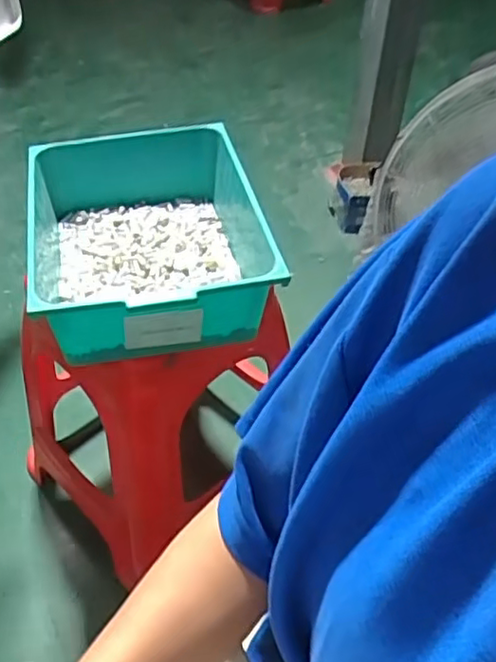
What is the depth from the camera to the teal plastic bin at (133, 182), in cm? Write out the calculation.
Edge pixels: (26, 273), (290, 273)
Actual size across the line of sight ≈ 33.0 cm
Size in pixels = 290 - 26 = 264 px
Focal length ≈ 650 px
Depth = focal length × actual size / size in pixels = 650 × 33.0 / 264 = 81.2 cm
